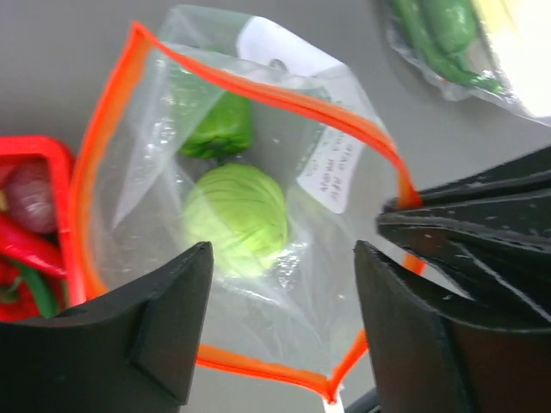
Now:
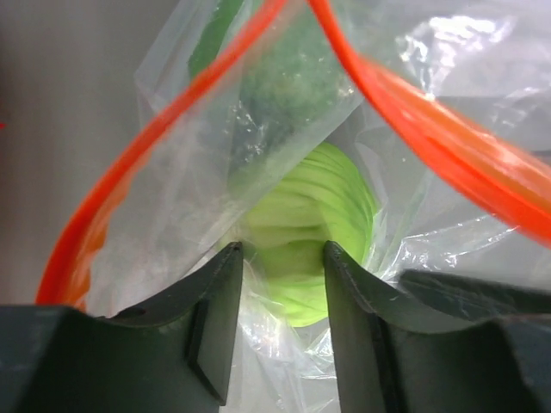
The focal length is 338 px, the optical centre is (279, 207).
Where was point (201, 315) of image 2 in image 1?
on the gripper
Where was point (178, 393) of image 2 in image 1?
on the gripper
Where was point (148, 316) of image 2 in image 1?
on the gripper
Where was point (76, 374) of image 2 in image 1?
on the gripper
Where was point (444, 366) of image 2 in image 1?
on the gripper
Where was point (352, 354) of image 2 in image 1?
on the gripper
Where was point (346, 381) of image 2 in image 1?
on the gripper
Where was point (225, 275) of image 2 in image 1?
on the gripper
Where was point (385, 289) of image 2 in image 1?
on the gripper
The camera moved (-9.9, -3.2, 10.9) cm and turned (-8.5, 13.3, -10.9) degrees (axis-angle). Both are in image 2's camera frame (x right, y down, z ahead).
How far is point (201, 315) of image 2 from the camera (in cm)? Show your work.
Match in image 1: it moves with the camera, so can't triangulate
Estimated depth ≈ 8.4 cm
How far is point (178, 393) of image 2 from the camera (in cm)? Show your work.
Match in image 1: it moves with the camera, so can't triangulate
Estimated depth ≈ 7.1 cm
